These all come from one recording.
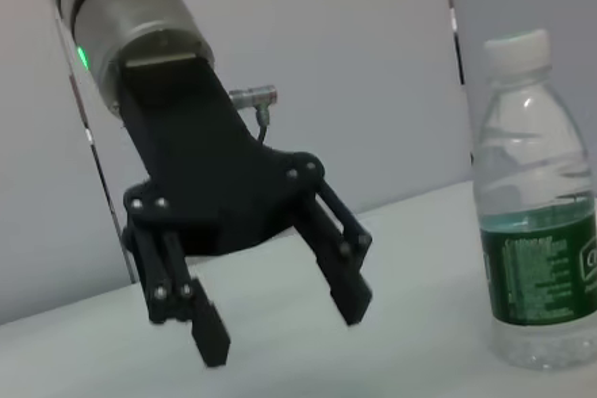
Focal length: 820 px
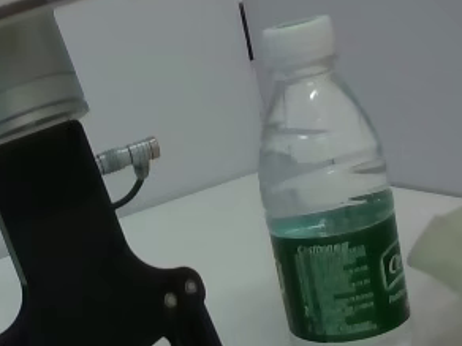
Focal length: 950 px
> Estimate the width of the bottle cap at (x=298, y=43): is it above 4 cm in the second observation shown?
No
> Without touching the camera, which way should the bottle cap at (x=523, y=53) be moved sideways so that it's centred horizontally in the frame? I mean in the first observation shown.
Left
